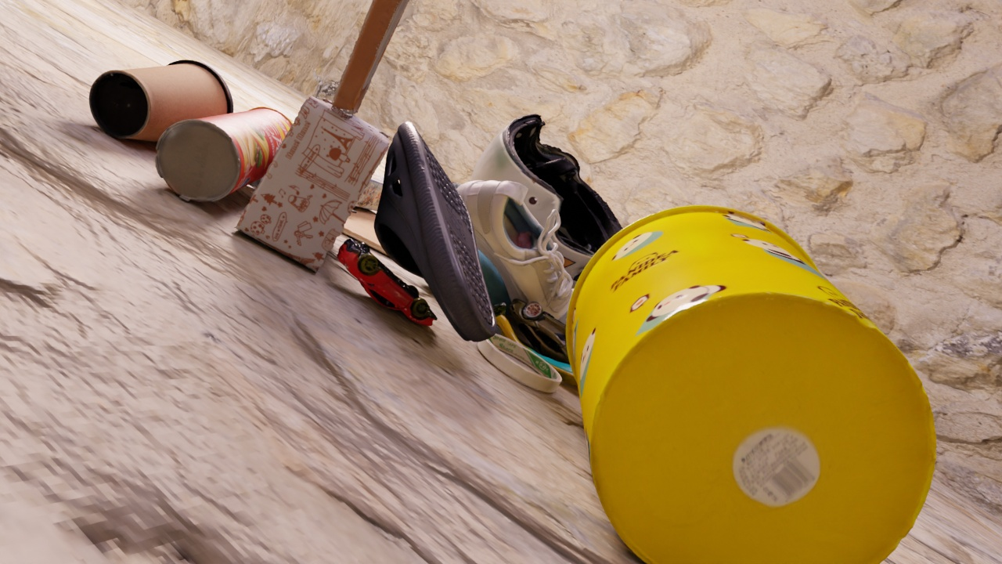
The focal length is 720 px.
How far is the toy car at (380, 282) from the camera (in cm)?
62.7
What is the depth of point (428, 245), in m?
0.597
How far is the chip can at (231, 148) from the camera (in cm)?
68.5
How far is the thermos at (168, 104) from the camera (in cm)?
71.8
